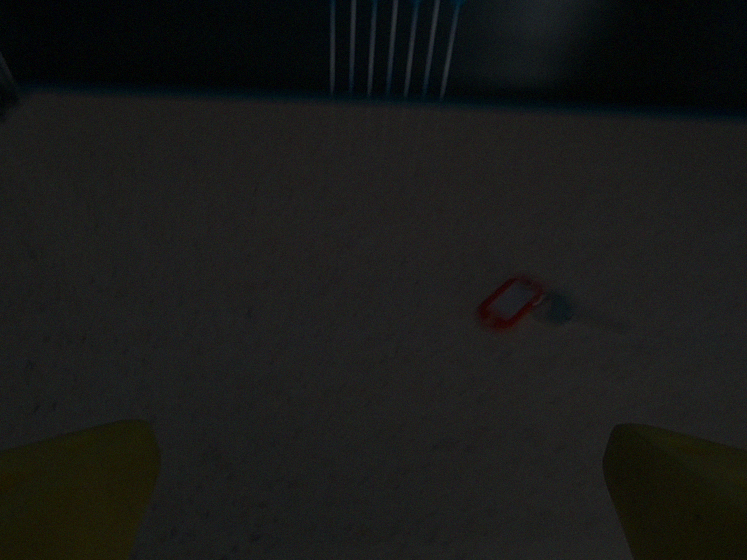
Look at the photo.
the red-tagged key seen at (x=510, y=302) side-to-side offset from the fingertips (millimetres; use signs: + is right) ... 74
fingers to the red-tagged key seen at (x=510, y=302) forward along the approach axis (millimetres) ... 158
